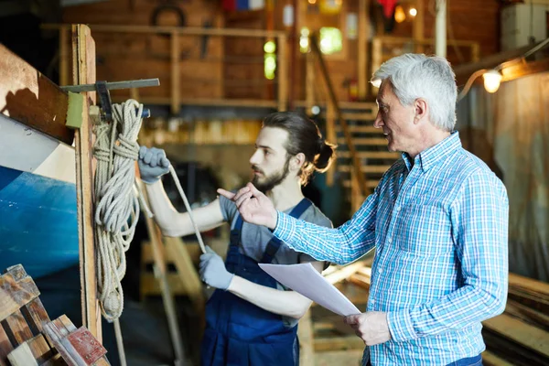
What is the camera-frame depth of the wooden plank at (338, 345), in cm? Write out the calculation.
Edge pixels: (313, 345), (363, 342)
Real size parallel to the image plane ≈ 33.9 cm
Size in pixels = √((363 - 313)² + (345 - 342)²) = 50 px
Focal length ≈ 550 px
Distance = focal length · real size / size in pixels = 550 · 33.9 / 50 = 372.9 cm
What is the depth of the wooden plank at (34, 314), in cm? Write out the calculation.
Edge pixels: (24, 306), (42, 331)
Real size parallel to the image plane ≈ 7.6 cm
Size in pixels = √((42 - 24)² + (331 - 306)²) = 31 px
Distance = focal length · real size / size in pixels = 550 · 7.6 / 31 = 134.8 cm
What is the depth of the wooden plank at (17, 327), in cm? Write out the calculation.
Edge pixels: (9, 315), (23, 341)
Real size parallel to the image plane ≈ 7.0 cm
Size in pixels = √((23 - 9)² + (341 - 315)²) = 30 px
Distance = focal length · real size / size in pixels = 550 · 7.0 / 30 = 128.3 cm
